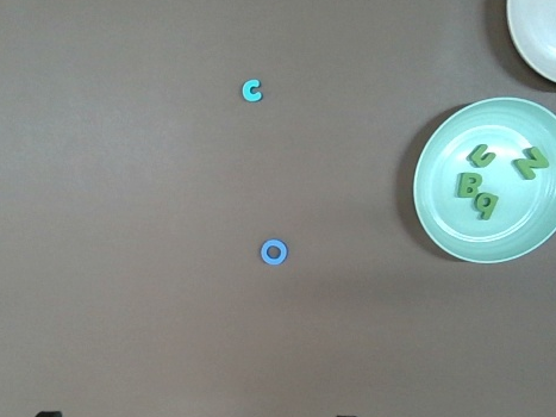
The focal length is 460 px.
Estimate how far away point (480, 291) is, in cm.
61.0
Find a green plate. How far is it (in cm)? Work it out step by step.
Position in the image: (495, 180)
Endpoints: (441, 125), (550, 234)
Size in the image = sqrt((550 - 441)^2 + (234 - 125)^2) = 154 px
Actual size ≈ 19.4 cm
Depth = focal length * actual size / size in the image = 460 * 19.4 / 154 = 57.9 cm
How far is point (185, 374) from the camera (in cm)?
64.5
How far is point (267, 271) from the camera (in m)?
0.61
